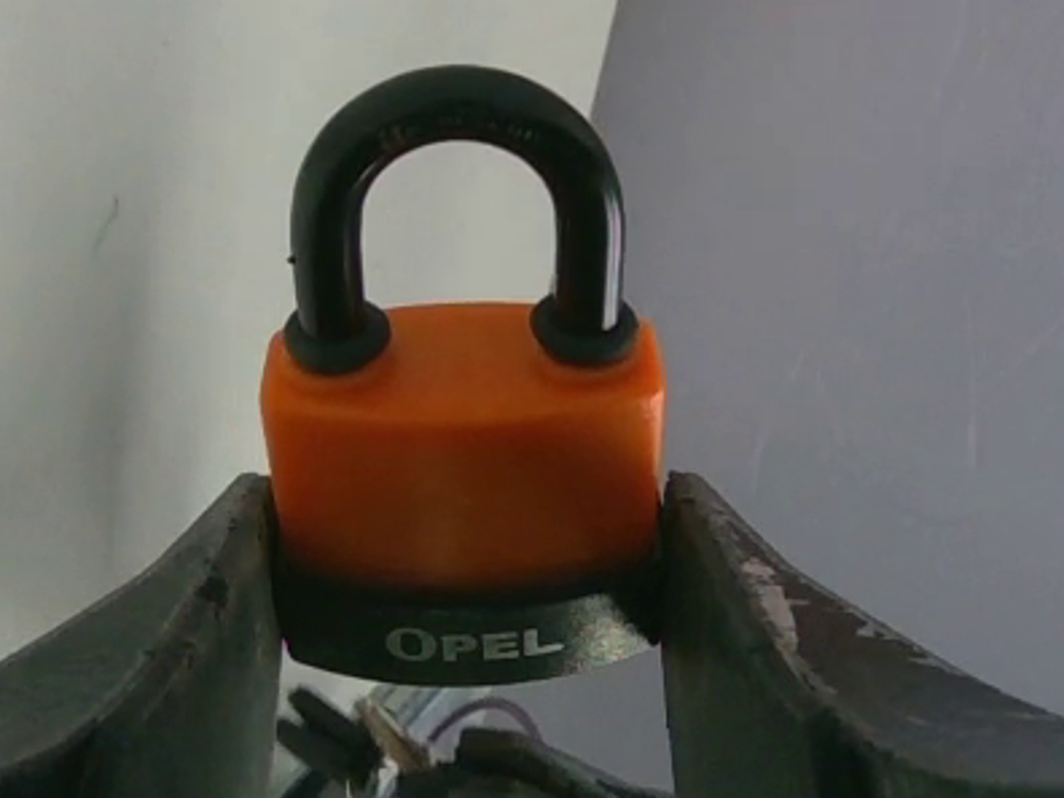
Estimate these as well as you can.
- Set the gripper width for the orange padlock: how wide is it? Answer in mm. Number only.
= 41
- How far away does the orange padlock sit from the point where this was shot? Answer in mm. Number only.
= 115
